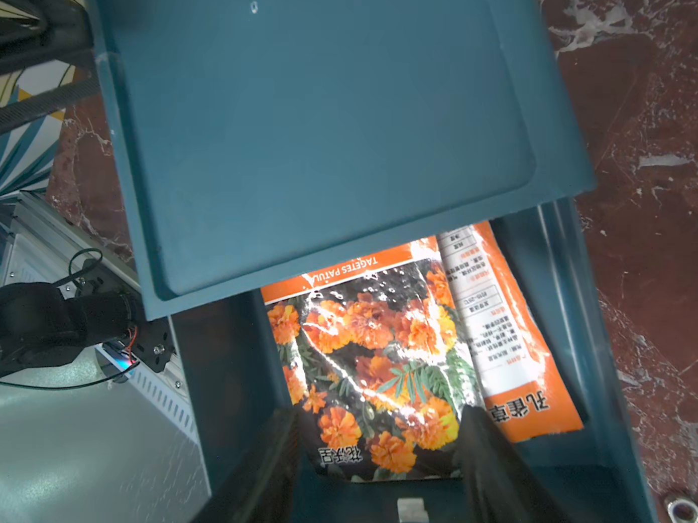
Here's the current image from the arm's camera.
- What's the spacing between the jaw tips and the orange marigold packet at (374,366)?
- 0.094 meters
